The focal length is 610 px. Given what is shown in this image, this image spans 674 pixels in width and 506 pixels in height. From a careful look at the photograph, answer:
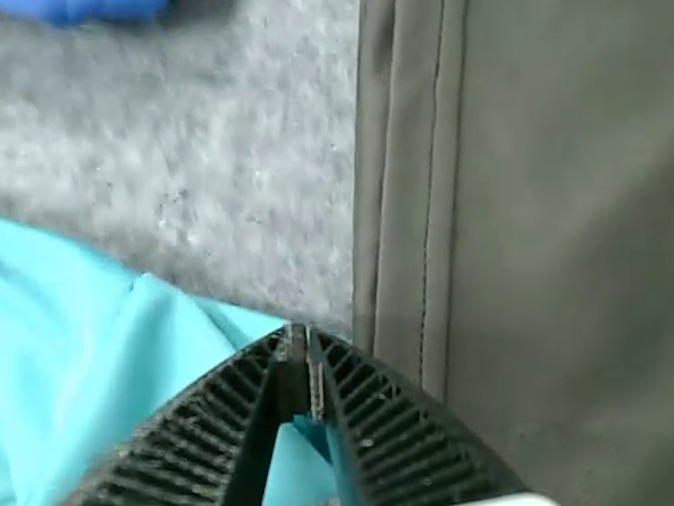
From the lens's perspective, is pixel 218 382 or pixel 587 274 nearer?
pixel 218 382

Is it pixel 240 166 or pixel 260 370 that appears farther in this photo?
pixel 240 166

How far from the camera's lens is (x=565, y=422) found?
133 millimetres

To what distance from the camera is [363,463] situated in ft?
0.286

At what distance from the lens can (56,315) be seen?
0.432ft

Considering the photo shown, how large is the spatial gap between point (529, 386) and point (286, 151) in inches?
3.04

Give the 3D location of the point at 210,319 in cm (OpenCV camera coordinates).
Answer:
(-2.8, 1.5, 13.3)

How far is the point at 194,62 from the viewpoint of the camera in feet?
0.489

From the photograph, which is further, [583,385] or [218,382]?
[583,385]

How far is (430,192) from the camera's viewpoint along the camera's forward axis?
140 millimetres

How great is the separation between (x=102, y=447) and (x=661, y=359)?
0.119 meters

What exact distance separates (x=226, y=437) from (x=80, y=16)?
0.297 feet

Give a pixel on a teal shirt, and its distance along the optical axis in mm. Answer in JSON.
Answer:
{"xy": [42, 371], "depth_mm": 131}

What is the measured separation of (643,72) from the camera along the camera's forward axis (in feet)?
0.450

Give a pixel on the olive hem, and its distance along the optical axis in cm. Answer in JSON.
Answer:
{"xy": [407, 196], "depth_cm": 14.0}

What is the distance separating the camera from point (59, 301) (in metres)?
0.132

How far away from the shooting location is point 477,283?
137 millimetres

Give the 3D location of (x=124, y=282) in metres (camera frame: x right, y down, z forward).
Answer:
(-0.046, 0.006, 0.130)

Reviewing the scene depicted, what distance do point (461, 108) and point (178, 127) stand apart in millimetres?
68
